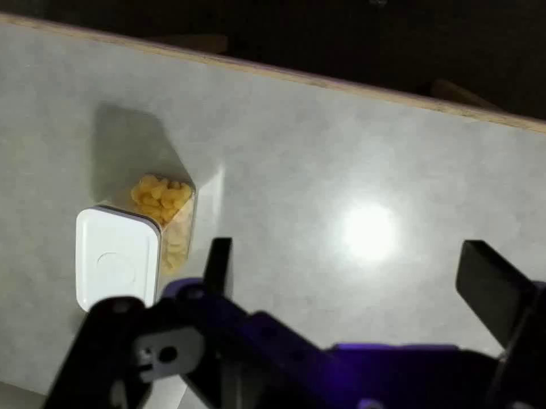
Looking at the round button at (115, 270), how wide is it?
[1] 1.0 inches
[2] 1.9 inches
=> [2]
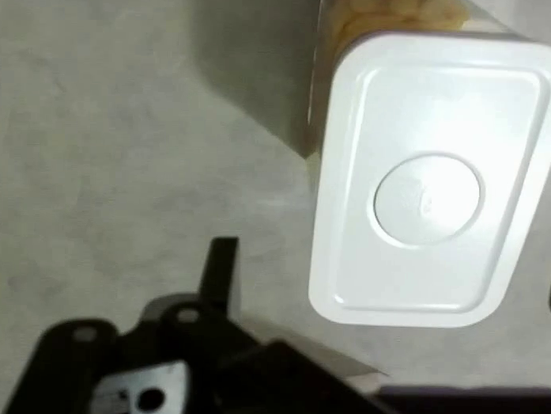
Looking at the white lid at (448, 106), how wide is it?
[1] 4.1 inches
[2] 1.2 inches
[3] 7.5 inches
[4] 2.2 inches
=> [1]
